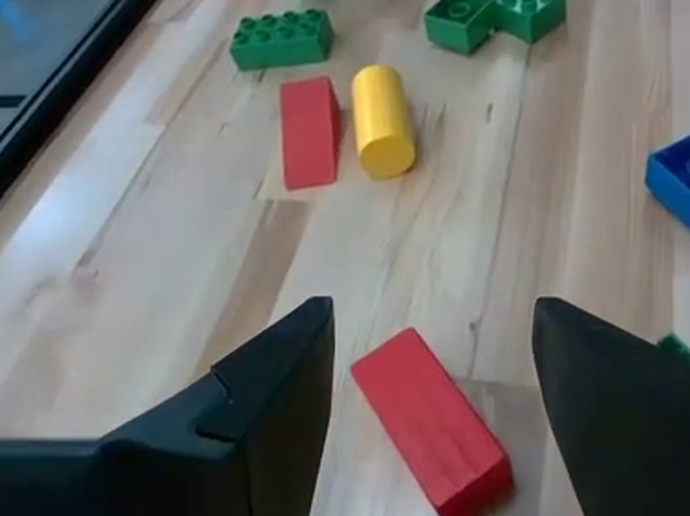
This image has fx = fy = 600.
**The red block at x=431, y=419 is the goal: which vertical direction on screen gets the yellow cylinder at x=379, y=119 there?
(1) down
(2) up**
(1)

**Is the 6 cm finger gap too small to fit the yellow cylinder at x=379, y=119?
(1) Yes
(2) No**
(2)

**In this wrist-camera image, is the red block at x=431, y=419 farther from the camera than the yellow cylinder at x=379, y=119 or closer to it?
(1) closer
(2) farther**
(1)

